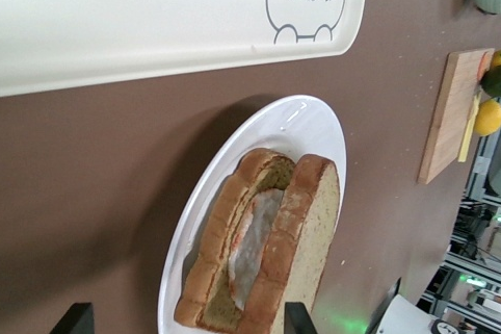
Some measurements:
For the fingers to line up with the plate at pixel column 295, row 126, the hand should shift 7.0 centimeters to the right.
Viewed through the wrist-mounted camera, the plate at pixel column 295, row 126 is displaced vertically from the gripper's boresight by 7.9 centimeters up.
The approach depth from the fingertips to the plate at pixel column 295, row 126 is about 13.8 centimeters.
